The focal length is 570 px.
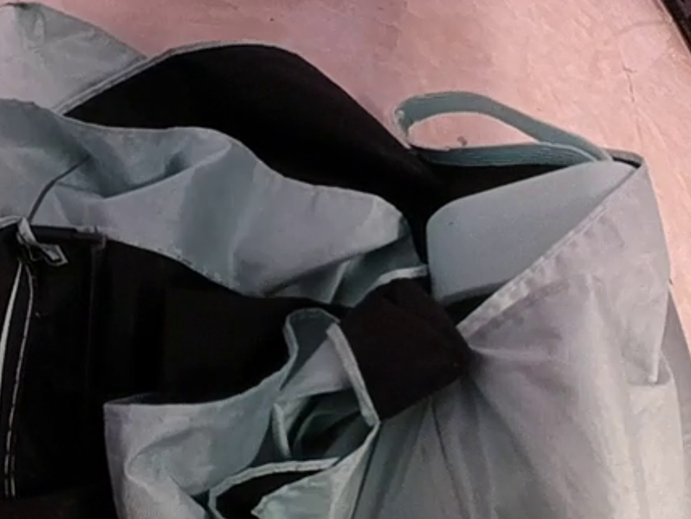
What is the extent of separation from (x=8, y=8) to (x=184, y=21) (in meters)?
0.061

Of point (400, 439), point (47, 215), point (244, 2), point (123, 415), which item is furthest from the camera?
point (244, 2)

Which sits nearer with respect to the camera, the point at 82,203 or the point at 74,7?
the point at 82,203

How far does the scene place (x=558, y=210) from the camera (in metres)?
0.102

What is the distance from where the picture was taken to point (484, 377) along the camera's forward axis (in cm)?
8.4

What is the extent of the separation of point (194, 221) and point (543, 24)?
237 millimetres

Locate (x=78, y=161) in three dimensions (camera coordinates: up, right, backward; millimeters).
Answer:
(24, -65, -127)

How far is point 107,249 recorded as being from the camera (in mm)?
105

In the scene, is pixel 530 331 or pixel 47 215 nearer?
pixel 530 331

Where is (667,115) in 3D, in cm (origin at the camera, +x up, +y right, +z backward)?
(8.2, 18.3, -28.1)

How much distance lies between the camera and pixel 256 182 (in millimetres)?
125

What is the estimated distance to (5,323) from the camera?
0.298 feet

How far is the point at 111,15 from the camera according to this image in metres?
0.171

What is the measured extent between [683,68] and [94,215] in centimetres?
38.4

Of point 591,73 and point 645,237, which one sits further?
point 591,73

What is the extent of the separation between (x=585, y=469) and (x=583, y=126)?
0.200 meters

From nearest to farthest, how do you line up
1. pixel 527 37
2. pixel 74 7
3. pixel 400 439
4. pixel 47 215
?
pixel 400 439, pixel 47 215, pixel 74 7, pixel 527 37

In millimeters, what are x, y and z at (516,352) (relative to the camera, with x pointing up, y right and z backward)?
(-14, 26, -84)

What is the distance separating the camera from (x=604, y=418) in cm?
7.4

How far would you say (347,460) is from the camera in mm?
79

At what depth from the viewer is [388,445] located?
0.289 feet

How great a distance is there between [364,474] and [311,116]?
0.084m

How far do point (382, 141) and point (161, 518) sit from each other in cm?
10.1
